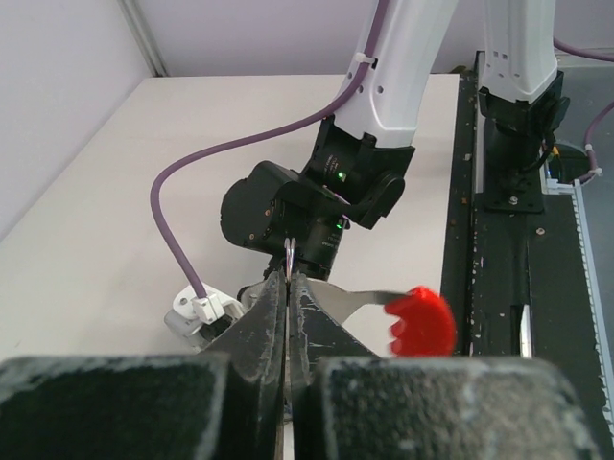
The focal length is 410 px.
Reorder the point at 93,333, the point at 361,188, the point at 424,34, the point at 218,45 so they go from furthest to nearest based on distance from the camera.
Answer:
1. the point at 218,45
2. the point at 93,333
3. the point at 361,188
4. the point at 424,34

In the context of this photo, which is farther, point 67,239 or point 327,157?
point 67,239

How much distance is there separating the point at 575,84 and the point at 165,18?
2.703ft

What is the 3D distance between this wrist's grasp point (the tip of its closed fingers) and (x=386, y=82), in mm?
218

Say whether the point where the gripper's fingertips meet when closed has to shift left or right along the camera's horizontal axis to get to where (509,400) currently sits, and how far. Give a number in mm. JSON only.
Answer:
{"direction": "right", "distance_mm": 22}

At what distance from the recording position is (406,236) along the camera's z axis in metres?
0.56

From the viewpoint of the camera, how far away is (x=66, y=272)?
1.992 ft

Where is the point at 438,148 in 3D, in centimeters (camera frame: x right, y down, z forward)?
(20.7, -12.9, 65.5)

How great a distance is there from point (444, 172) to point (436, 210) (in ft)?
0.25

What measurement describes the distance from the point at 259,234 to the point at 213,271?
0.28 m

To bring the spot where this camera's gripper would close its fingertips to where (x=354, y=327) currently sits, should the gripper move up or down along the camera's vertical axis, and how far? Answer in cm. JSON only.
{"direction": "down", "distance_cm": 9.5}

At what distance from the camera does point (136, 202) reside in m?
0.68

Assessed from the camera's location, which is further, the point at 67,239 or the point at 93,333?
the point at 67,239

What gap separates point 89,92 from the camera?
830 mm

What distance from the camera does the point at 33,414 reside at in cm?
3.0

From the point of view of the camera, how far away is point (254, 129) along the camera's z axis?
76.2 centimetres

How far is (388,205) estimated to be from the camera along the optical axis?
0.36 metres

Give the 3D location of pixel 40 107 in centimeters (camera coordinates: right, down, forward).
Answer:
(-48.5, -22.3, 72.8)

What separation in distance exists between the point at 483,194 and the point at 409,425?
0.59 meters

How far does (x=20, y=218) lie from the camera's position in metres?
0.71

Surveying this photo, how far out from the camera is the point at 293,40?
0.87 m

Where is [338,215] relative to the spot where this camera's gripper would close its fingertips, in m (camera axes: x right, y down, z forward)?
(0.033, -0.031, 0.201)

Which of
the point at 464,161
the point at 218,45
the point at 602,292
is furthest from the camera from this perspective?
the point at 218,45

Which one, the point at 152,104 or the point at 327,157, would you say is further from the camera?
the point at 152,104

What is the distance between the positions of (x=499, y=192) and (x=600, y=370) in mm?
245

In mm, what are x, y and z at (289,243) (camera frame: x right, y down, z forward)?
(-14, 11, 325)

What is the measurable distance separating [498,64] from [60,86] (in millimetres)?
750
